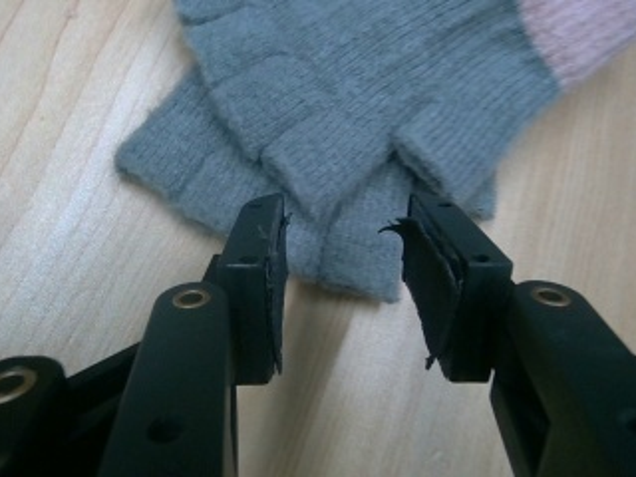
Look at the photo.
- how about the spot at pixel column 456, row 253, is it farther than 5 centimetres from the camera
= Yes.
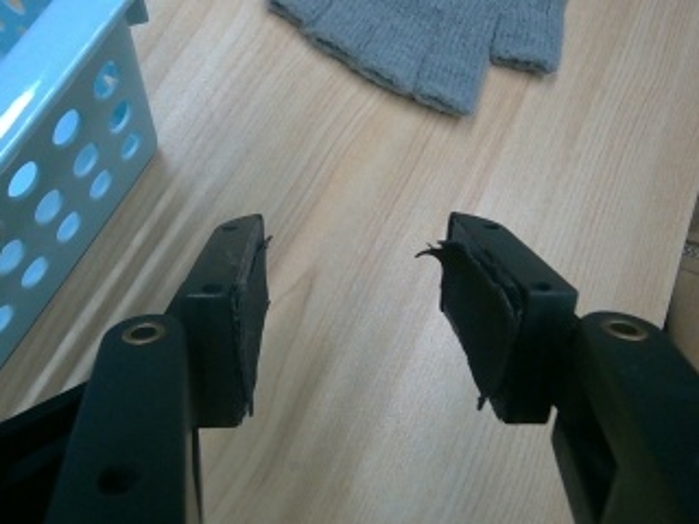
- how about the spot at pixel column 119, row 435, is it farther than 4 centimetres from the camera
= Yes.
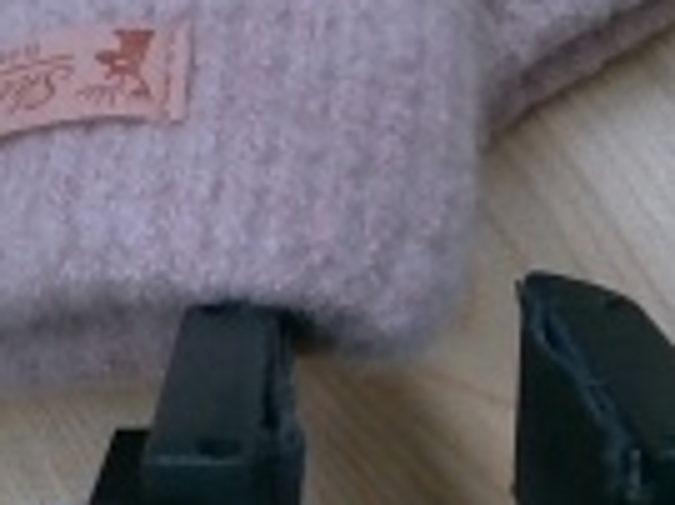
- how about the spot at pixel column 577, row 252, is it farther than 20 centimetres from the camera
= No.
